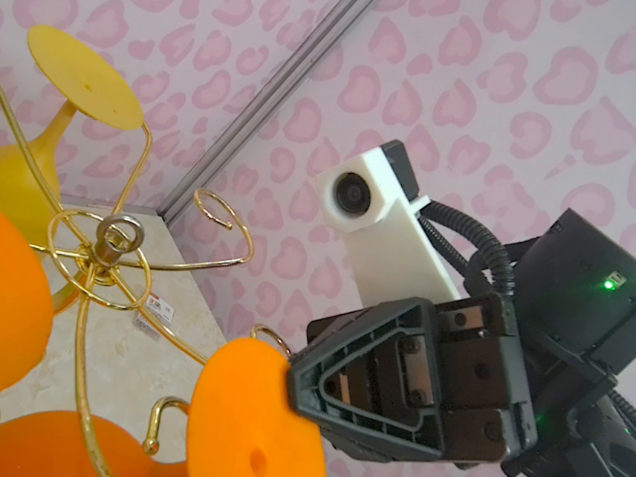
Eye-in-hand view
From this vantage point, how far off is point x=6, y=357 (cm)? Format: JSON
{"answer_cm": 13.7}
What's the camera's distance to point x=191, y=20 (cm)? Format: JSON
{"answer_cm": 68.1}
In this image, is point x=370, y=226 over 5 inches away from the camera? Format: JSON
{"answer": true}
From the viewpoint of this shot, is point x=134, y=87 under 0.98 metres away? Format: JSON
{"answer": true}
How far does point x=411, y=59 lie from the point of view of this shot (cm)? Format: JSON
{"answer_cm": 82.1}
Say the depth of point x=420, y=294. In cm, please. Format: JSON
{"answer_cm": 26.1}
